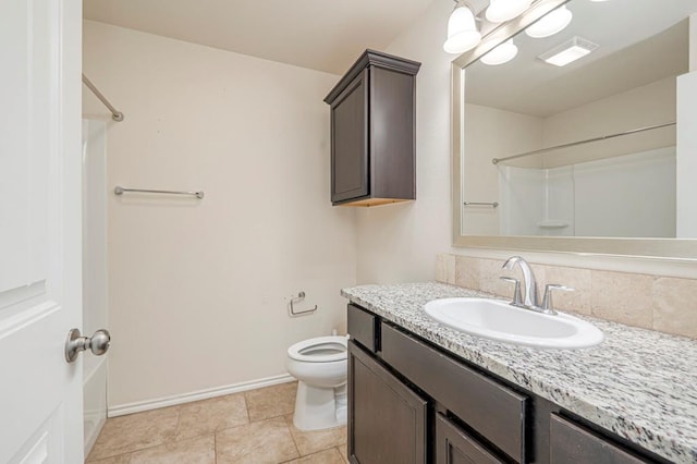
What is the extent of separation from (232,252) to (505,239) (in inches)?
69.1

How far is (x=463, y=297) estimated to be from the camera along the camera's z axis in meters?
1.22

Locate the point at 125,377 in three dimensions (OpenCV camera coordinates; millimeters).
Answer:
(-1414, 923, 1916)

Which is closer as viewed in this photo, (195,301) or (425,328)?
(425,328)

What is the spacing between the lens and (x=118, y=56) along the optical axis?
190 cm

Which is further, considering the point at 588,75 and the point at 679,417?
the point at 588,75

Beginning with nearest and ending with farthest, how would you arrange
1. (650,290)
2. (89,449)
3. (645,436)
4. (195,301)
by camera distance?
1. (645,436)
2. (650,290)
3. (89,449)
4. (195,301)

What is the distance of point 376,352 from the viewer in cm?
115

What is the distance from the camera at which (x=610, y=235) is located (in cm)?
95

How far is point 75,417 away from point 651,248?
149 centimetres

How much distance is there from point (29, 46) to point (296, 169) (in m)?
1.89

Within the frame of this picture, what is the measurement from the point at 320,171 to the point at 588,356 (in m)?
2.08

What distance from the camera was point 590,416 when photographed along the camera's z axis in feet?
1.60

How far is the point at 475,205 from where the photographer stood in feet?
4.76

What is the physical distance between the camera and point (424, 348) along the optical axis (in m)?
0.89

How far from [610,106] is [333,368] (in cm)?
166

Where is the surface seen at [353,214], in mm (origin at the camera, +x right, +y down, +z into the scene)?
(42, -153, 2570)

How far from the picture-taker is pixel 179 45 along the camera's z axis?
2.04 m

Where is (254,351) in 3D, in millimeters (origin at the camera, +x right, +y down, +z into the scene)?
(-699, 884, 2238)

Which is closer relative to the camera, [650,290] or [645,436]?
[645,436]

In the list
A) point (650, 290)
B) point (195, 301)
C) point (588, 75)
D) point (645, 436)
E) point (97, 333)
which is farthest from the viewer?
point (195, 301)

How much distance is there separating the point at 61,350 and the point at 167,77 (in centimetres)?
201

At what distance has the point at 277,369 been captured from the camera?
7.54 feet
